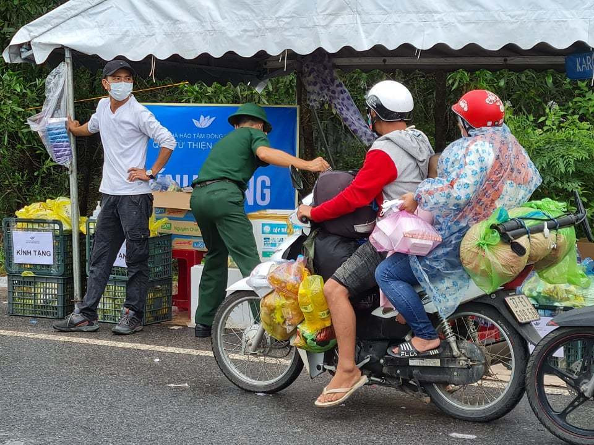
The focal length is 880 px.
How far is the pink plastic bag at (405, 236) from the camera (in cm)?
464.5
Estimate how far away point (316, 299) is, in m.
4.973
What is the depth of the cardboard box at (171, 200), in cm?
802.3
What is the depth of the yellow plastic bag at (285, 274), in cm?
505.5
